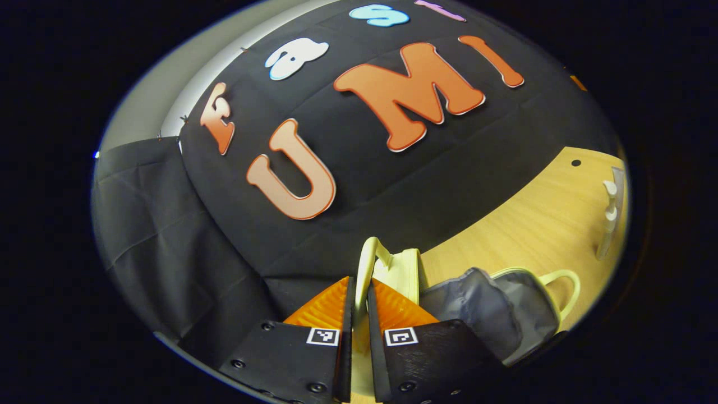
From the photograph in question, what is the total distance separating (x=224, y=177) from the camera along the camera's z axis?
2.037 feet

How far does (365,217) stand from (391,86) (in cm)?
47.7

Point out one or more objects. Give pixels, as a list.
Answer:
- pale-yellow suitcase (406,272)

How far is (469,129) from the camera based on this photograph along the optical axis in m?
0.428

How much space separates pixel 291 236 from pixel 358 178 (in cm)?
37.7

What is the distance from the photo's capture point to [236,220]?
0.689 m

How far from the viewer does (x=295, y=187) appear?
23.11 inches

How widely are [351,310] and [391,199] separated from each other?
0.493 meters

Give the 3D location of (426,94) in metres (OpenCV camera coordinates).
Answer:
(0.190, -0.352, 0.385)

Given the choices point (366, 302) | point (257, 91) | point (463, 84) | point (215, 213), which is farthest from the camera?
point (215, 213)

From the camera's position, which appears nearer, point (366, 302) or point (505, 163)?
point (366, 302)

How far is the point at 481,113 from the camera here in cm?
38.5

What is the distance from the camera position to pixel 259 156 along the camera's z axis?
21.96 inches

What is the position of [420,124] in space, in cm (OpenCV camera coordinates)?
(17.5, -25.6, 43.5)

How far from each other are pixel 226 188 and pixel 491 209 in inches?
42.20

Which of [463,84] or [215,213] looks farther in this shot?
[215,213]

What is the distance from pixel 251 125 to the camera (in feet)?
1.719

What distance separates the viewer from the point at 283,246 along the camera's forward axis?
2.293ft
